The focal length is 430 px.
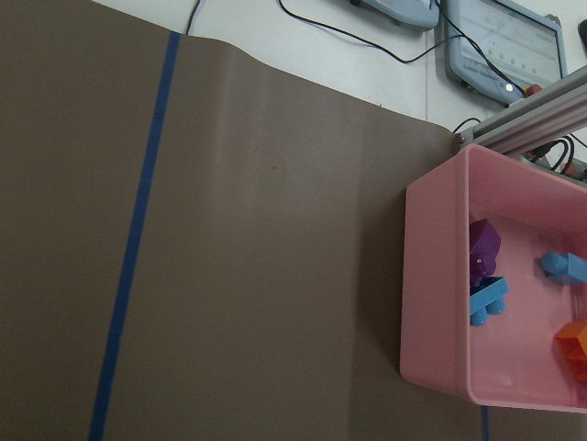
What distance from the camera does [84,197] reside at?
358mm

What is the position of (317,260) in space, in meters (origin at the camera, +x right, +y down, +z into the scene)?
(0.024, 0.038, 0.436)

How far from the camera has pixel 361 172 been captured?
486mm

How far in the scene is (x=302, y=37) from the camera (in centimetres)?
63.5

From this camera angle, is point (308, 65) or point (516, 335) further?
point (308, 65)

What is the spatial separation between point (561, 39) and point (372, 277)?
763 millimetres

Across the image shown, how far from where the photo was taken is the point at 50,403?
12.41 inches

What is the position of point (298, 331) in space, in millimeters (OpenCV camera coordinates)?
(4, 104, 410)

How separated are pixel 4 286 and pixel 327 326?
27.8 cm

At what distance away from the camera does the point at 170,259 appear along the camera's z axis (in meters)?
0.375

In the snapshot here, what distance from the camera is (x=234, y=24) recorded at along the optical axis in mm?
592

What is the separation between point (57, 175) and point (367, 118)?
33.4cm

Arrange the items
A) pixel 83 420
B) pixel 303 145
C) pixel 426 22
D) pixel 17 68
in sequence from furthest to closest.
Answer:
pixel 426 22
pixel 303 145
pixel 17 68
pixel 83 420

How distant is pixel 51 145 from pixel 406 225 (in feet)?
1.183

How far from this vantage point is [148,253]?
0.369 metres

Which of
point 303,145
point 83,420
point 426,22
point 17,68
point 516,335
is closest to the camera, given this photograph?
point 83,420

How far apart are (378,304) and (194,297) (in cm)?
19.4

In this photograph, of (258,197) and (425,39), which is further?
(425,39)

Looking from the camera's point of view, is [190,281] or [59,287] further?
[190,281]

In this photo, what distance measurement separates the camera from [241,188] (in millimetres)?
419

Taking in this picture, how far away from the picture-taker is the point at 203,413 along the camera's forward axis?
358mm

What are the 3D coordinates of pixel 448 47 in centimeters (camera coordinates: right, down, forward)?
(26.5, -30.2, 73.3)

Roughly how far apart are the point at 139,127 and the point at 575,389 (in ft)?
2.005
